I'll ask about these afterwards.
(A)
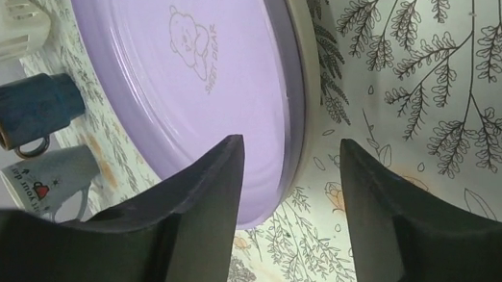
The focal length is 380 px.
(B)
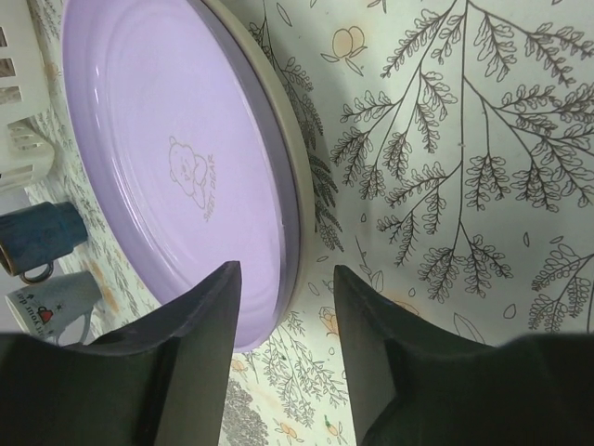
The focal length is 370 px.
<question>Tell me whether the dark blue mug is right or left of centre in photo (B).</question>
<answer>left</answer>
